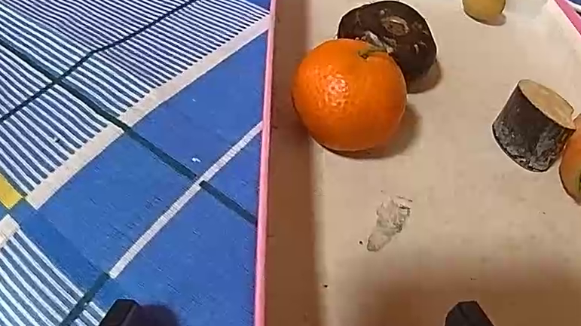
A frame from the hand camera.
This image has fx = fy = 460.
Prompt: After rotating the image 360 degrees, is the dark wrinkled round fruit seen at [392, 35] on the right or left of the small yellow-green round fruit seen at [483, 1]?
Response: left

Prompt: Which side of the photo is the blue plaid cloth seen at [35, 76] on, right or left?
Response: left

Prompt: After the dark wrinkled round fruit seen at [392, 35] and the small yellow-green round fruit seen at [483, 1] trade places, the small yellow-green round fruit seen at [483, 1] ends up on which side of where it started in the image, left or right?
Response: left

